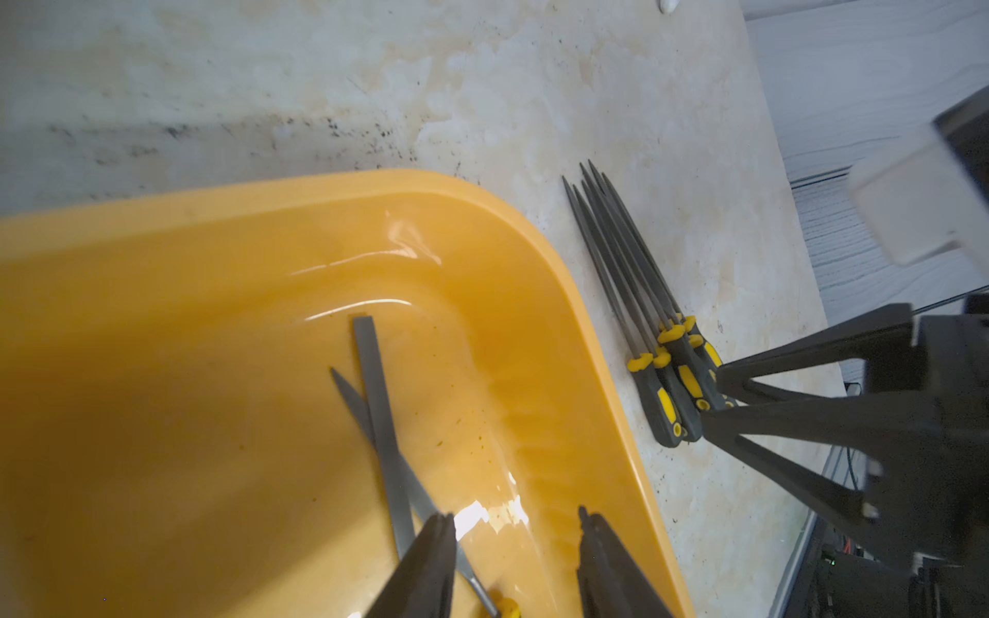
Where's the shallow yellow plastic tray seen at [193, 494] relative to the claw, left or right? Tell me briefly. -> I'm going with left.
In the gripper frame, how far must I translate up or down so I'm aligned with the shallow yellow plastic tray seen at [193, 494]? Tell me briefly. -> Looks like 0.5 cm up.
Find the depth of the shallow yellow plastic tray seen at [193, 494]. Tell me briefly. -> The camera is 9.5 cm from the shallow yellow plastic tray seen at [193, 494].
